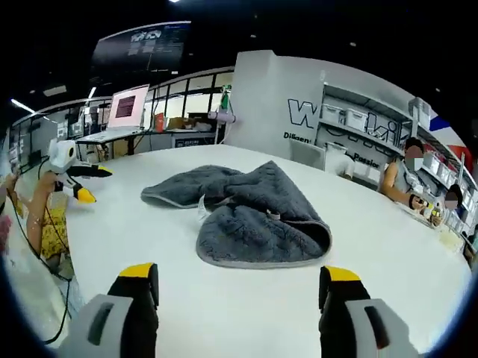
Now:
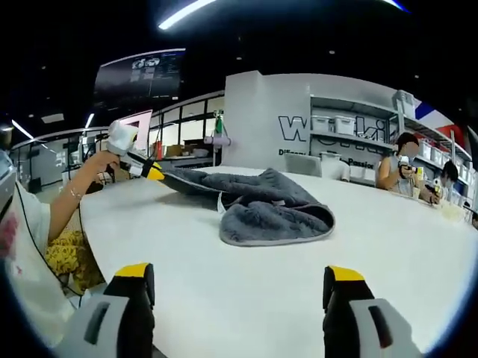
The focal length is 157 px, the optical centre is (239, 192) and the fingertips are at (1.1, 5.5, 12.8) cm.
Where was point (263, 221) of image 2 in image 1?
[247, 235]
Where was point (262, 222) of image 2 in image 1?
[246, 236]
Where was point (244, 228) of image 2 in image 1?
[224, 243]
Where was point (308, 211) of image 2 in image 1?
[303, 228]
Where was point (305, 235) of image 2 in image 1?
[293, 258]
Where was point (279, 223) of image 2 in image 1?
[266, 239]
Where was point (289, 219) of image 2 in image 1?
[278, 235]
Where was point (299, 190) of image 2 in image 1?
[300, 198]
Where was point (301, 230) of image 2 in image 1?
[289, 251]
